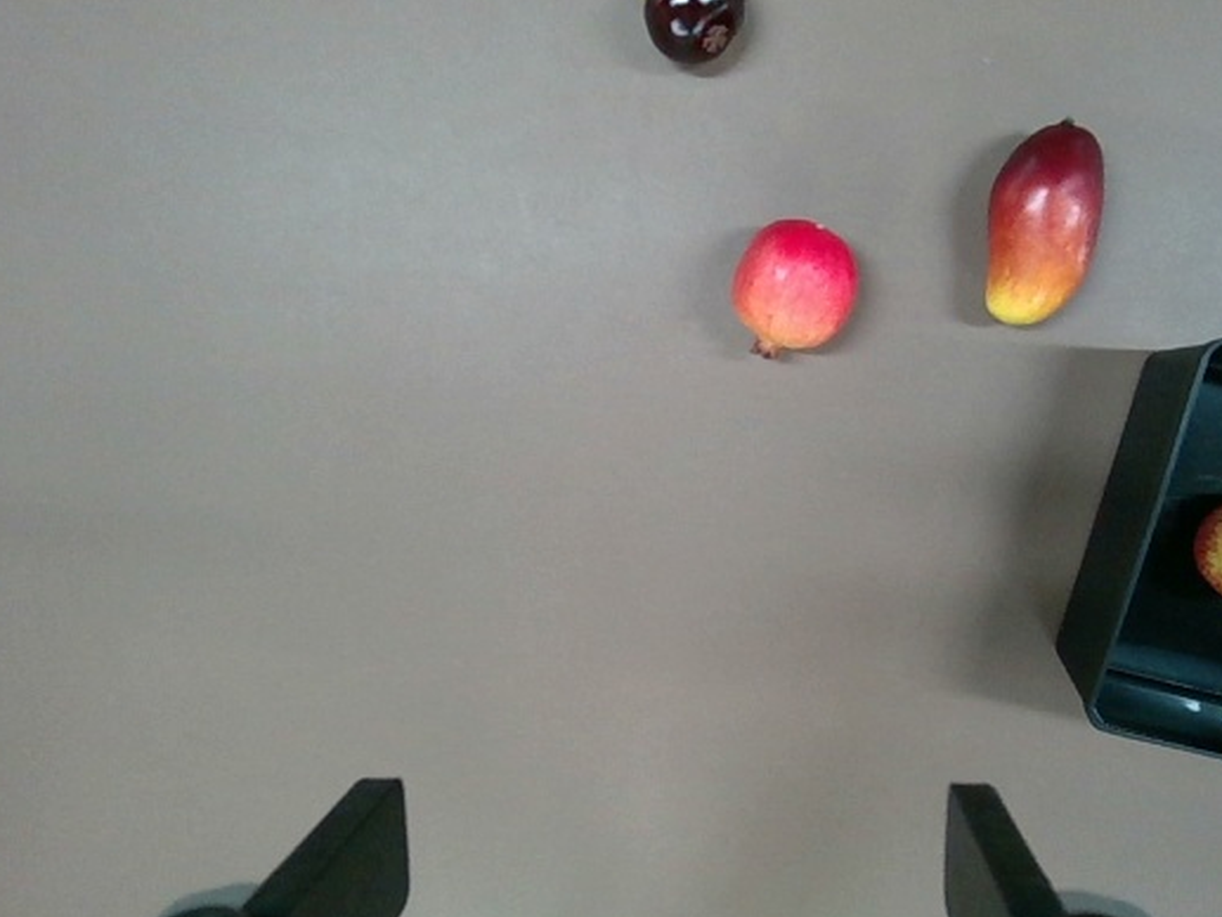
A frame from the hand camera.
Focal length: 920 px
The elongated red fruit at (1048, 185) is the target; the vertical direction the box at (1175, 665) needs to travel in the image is up.
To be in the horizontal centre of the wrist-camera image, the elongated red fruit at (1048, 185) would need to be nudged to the left.
